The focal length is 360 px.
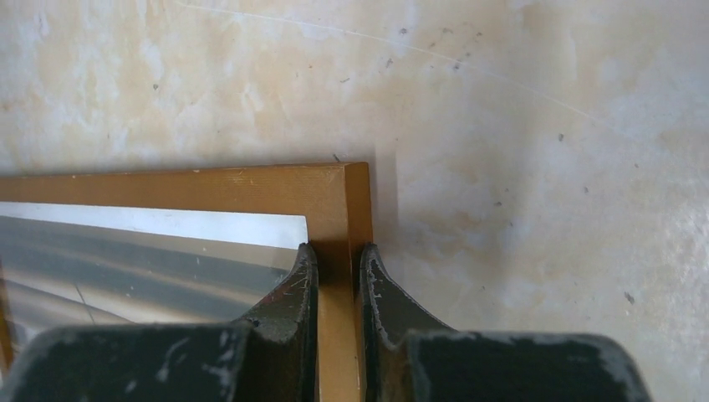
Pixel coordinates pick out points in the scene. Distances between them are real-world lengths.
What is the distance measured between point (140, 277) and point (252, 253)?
10.9cm

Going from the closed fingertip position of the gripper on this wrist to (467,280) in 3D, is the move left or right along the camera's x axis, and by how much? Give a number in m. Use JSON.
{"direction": "right", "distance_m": 0.046}

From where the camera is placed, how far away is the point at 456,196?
0.432ft

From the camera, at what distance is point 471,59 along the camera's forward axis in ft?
0.398

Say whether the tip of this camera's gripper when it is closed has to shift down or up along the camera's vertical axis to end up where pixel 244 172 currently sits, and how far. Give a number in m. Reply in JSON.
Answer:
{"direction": "up", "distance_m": 0.034}

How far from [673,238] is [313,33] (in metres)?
0.143

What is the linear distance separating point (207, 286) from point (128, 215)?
0.245 ft

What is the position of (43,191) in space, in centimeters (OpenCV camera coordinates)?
(-23.1, -0.9, 26.5)

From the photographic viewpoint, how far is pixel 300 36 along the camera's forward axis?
0.153 metres

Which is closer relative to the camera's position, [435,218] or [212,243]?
[435,218]

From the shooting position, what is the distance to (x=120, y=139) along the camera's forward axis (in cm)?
23.1

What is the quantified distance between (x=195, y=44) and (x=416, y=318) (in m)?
0.178

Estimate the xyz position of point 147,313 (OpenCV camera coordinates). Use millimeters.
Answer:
(-137, 73, 237)

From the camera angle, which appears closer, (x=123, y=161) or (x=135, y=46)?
(x=135, y=46)

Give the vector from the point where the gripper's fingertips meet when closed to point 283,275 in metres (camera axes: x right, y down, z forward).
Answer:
(-0.030, 0.013, 0.022)

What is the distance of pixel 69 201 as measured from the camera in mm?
249

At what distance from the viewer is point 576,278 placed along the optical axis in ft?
0.383

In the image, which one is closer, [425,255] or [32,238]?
[425,255]

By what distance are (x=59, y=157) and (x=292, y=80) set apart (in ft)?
0.767

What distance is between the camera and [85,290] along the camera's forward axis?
0.273 metres

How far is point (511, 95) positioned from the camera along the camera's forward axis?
0.385ft

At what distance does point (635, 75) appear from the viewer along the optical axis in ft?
0.332

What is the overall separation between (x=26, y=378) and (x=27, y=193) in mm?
339

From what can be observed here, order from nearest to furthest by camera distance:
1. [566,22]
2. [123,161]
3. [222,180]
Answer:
1. [566,22]
2. [222,180]
3. [123,161]

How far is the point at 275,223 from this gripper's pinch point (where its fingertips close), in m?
0.037

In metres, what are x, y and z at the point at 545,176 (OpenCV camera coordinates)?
(0.062, -0.009, 0.116)

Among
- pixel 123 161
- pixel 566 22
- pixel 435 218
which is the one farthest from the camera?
pixel 123 161
